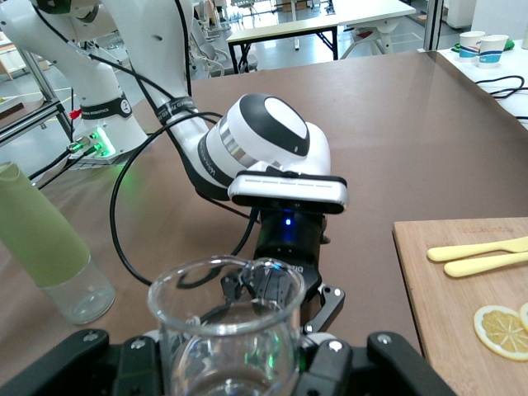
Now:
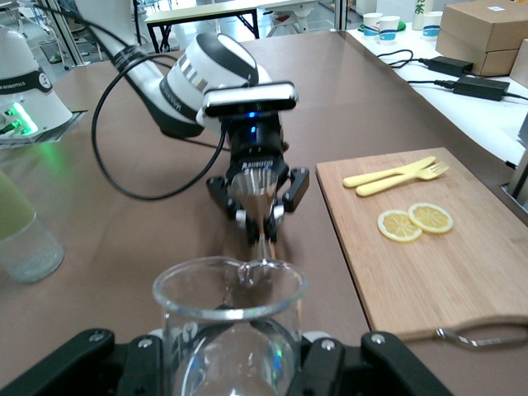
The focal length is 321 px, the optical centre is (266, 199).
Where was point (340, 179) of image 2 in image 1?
[423, 247]
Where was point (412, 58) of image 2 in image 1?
[523, 86]
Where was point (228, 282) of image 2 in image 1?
moved
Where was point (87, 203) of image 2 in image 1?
[146, 238]
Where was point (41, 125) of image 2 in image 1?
[119, 148]
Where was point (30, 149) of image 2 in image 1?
[107, 171]
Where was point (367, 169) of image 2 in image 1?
[460, 237]
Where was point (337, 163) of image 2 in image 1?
[421, 225]
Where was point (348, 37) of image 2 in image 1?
[439, 59]
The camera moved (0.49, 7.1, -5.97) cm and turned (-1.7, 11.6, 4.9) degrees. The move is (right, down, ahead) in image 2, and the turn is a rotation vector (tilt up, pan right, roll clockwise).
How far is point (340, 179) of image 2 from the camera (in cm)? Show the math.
Match in image 1: (423, 247)
Lens distortion: small
With the camera's turn undone = (423, 247) rotated by (1.7, -11.6, -4.9) degrees = (351, 224)
Disparity in y = 224 − 179 = 45 px
Pixels from centre = 224 − 199 = 25 px
Depth = (focal length × move down − pixels from centre × move ahead) ÷ disparity = (321 × 7.1 − 25 × (-5.97)) ÷ 45 = (2279.1 − (-149.25)) ÷ 45 = 2428.35 ÷ 45 = 54.0 cm
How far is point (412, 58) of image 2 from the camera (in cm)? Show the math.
Match in image 1: (523, 86)
Lens distortion: small
With the camera's turn undone = (523, 86) rotated by (1.7, -11.6, -4.9) degrees = (423, 73)
Disparity in y = 73 − 58 = 15 px
Pixels from centre = 73 − 199 = -126 px
Depth = (focal length × move down − pixels from centre × move ahead) ÷ disparity = (321 × 7.1 − (-126) × (-5.97)) ÷ 15 = (2279.1 − 752.22) ÷ 15 = 1526.88 ÷ 15 = 101.8 cm
